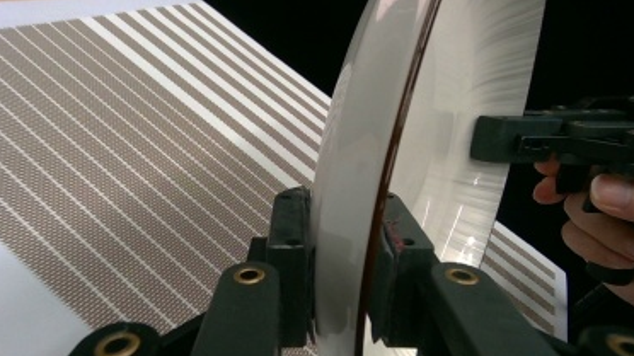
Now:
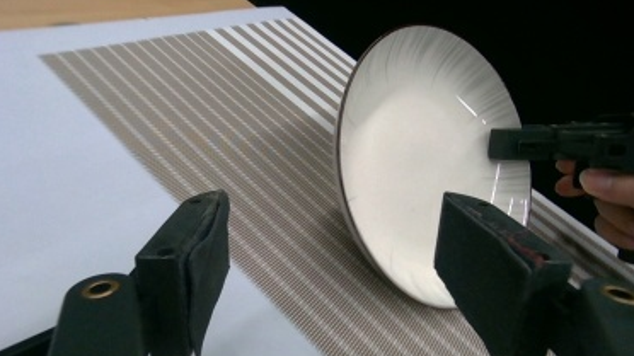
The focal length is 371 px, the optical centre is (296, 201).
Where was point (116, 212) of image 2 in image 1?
out of view
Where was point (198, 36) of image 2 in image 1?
[68, 26]
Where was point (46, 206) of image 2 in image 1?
out of view
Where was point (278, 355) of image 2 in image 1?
out of view
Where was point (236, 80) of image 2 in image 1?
[117, 83]
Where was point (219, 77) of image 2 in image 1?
[93, 80]
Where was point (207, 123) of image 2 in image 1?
[70, 142]
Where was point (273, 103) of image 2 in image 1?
[164, 110]
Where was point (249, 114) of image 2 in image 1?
[131, 127]
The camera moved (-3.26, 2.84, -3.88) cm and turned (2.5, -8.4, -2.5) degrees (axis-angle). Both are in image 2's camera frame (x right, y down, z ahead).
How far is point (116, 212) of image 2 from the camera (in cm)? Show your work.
Match in image 1: out of view, so can't triangulate
Depth: about 20.5 cm
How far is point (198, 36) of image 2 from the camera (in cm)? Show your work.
Match in image 1: (68, 26)
Lens distortion: small
With the camera's turn undone = (68, 26) rotated by (-2.5, 8.4, 2.5) degrees = (147, 49)
Shift in x = 147 - 198 = -51 px
Pixels from centre = 147 - 296 = -149 px
Depth = (focal length * move right - pixels from centre * move ahead) / shift = (371 * (-3.26) - (-149) * (-3.88)) / (-51) = (-1209.46 - 578.12) / (-51) = -1787.58 / (-51) = 35.1 cm
